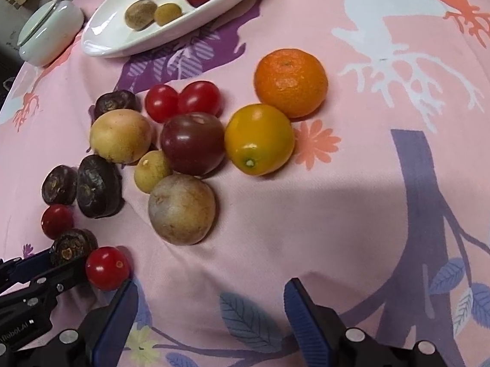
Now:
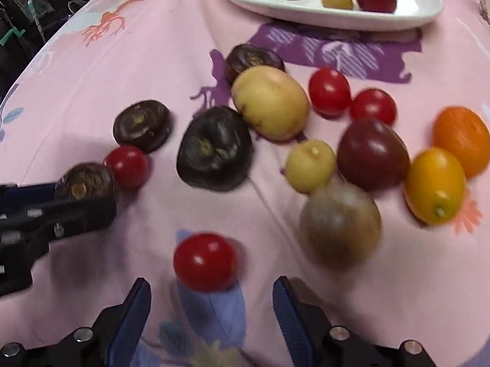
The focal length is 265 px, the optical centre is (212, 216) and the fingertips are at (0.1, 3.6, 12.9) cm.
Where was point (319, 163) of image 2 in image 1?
[150, 170]
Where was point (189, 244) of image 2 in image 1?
[90, 259]
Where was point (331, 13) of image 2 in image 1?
[166, 28]
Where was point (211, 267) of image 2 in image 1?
[108, 271]
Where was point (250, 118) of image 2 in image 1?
[104, 157]
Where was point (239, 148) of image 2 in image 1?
[103, 182]
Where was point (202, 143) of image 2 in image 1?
[85, 187]
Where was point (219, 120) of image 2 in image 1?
[86, 169]
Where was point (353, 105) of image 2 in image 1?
[179, 106]
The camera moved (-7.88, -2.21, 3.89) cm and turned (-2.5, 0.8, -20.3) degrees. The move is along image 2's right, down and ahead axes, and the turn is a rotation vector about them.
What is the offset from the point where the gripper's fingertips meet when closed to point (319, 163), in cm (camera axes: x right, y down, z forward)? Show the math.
Match in image 1: (150, 170)
Lens distortion: small
Without the rotation = (150, 170) rotated by (2.5, -0.8, 20.3) degrees = (168, 138)
Disparity in x = 168 − 319 = -151 px
Pixels from centre = 168 − 212 = -44 px
Depth = (focal length × move right − pixels from centre × move ahead) / disparity = (265 × (-7.88) − (-44) × 3.89) / (-151) = (-2088.2 − (-171.16)) / (-151) = -1917.04 / (-151) = 12.7 cm
Right of the camera ≈ 5.5 cm
Down from the camera ≈ -2.7 cm
Offset = (right, down, depth) − fingertips = (5.5, -2.7, 12.7) − (0.1, 3.6, 12.9) = (5.4, -6.3, -0.2) cm
Between the fingers? no
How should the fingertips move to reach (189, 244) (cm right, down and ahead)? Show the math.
Match in image 1: (90, 259)
Lens distortion: too large to triangulate
Depth by eye ≈ 12.6 cm
Right of the camera = (x − centre x) × depth / focal length = (189 − 212) × 12.6 / 265 = -1.1 cm
Down from the camera = (y − centre y) × depth / focal length = (244 − 216) × 12.6 / 265 = 1.3 cm
Offset = (right, down, depth) − fingertips = (-1.1, 1.3, 12.6) − (0.1, 3.6, 12.9) = (-1.2, -2.3, -0.3) cm
Between the fingers? no
